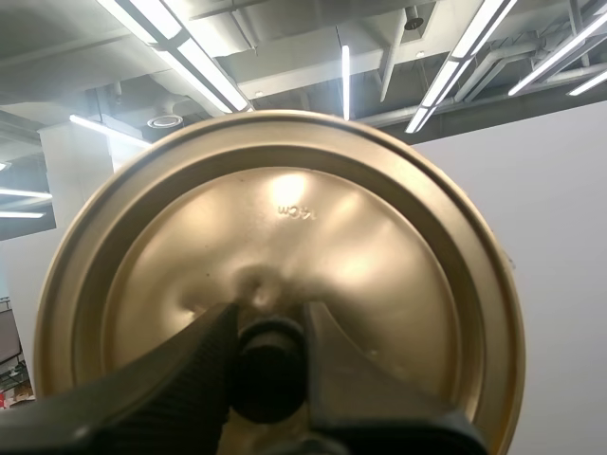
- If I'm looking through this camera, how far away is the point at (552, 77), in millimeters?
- 4450 millimeters.
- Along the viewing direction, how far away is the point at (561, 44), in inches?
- I'd estimate 141.0 inches.
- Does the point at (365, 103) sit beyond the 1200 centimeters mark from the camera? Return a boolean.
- false
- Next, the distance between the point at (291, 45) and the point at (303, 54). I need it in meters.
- ~0.224 meters
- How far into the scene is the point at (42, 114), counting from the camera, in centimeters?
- Maybe 325.4 centimeters.
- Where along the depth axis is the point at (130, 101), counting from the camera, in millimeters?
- Somewhere near 3349 millimeters.
